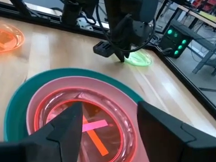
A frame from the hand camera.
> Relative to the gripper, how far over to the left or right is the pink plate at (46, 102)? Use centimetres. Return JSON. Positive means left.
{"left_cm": 8.2}
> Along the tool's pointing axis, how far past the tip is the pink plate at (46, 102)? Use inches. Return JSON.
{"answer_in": 5.3}
